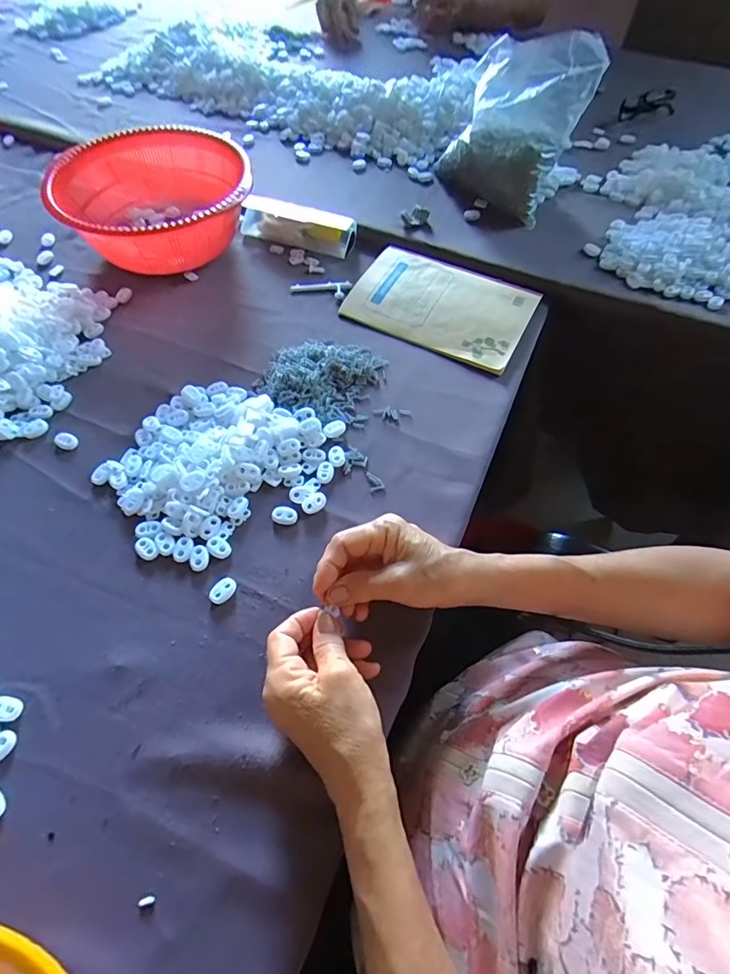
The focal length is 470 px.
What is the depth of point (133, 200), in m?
0.550
